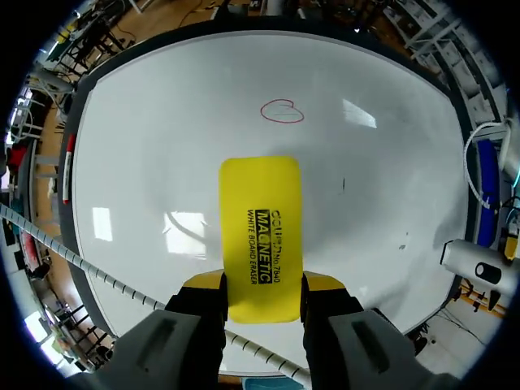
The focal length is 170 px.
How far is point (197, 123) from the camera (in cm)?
17.0
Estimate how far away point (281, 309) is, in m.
0.086
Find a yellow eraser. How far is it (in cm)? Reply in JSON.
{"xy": [261, 187], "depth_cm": 9.2}
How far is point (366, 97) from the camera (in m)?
0.173
